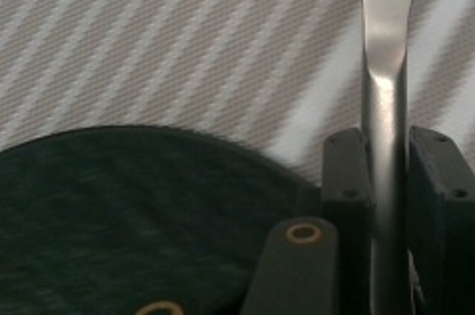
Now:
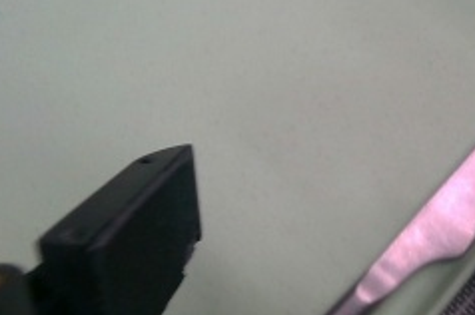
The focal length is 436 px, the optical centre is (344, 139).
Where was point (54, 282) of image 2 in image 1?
on the gripper
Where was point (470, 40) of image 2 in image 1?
out of view
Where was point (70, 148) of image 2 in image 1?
out of view
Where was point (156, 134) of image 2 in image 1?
out of view
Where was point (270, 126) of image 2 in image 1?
out of view
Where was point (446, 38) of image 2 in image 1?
out of view
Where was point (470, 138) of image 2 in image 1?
out of view
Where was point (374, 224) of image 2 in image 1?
out of view
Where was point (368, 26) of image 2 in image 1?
out of view
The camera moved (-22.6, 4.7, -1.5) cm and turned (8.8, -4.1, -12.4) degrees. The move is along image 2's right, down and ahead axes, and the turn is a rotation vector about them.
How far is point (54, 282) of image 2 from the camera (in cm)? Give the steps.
In image 1: it moves with the camera, so can't triangulate
Depth by eye ~ 5.9 cm
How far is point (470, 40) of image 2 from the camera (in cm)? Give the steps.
In image 1: out of view, so can't triangulate
Depth by eye ~ 18.0 cm
